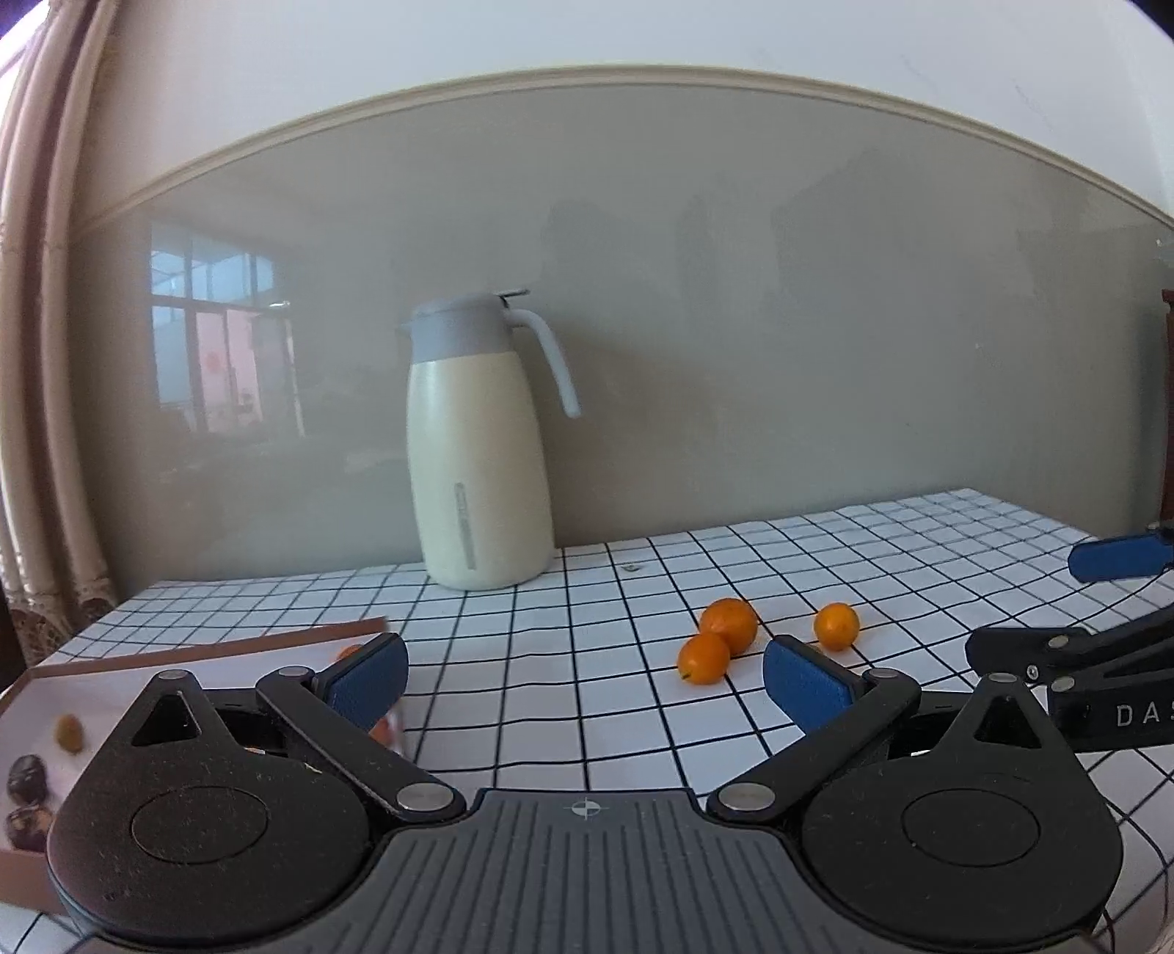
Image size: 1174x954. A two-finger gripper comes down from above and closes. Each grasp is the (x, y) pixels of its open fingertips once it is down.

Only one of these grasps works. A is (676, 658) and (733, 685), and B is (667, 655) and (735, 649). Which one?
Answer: A

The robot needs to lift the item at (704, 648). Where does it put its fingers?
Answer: [[667, 672], [740, 669]]

